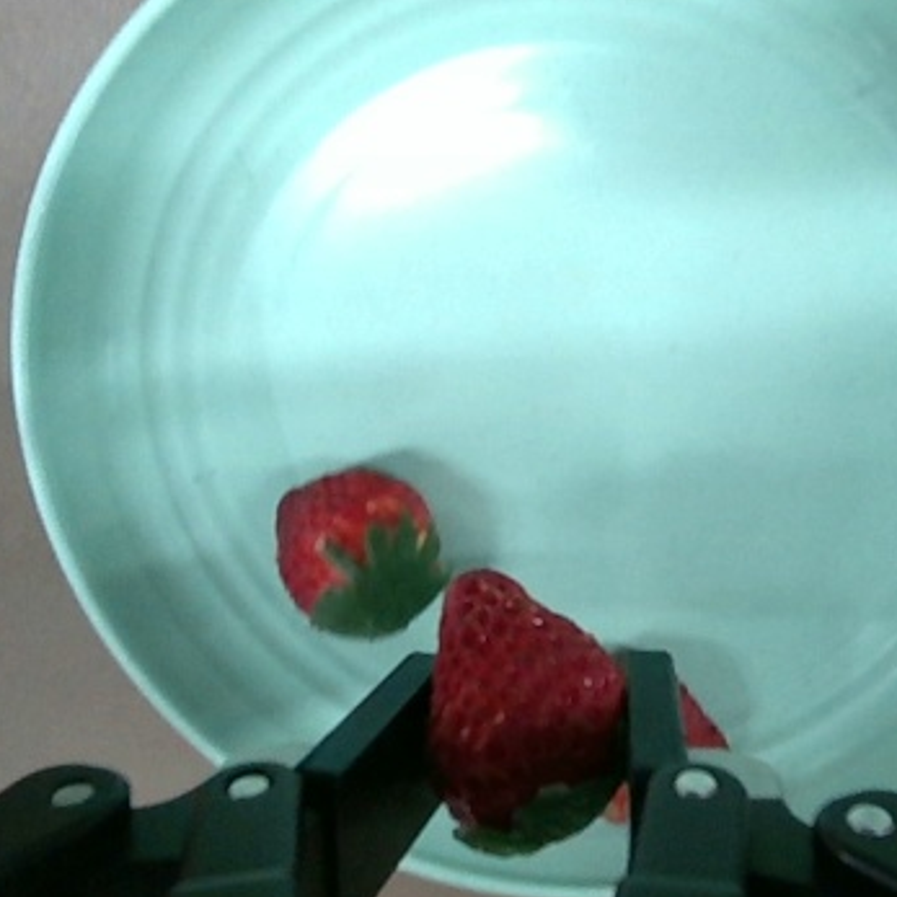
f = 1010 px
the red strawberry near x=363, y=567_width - 1.2in
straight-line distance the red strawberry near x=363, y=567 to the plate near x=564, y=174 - 3.2in
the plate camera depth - 7.3in
